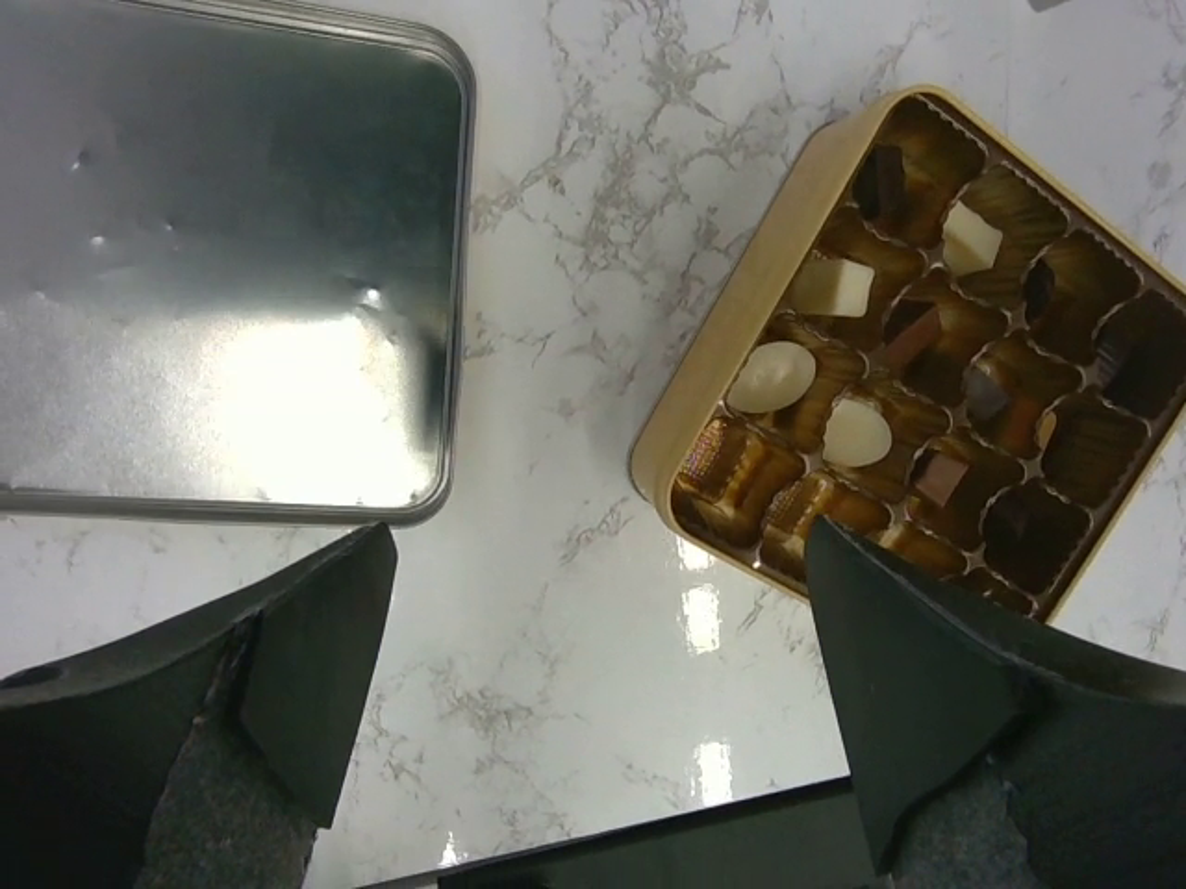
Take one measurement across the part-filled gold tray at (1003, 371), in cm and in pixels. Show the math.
Real size ≈ 18.6 cm
Opposite edges: (738, 268), (1123, 497)
Size in the image = √((1123 − 738)² + (497 − 268)²) = 448 px
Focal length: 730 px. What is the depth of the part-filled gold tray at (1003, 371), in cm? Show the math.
Depth = focal length × real size / size in the image = 730 × 18.6 / 448 = 30.3 cm
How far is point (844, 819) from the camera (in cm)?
36.8
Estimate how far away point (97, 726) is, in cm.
6.3
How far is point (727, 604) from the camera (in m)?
0.334
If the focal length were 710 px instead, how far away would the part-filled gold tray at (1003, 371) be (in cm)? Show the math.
Depth = focal length × real size / size in the image = 710 × 18.6 / 448 = 29.5 cm
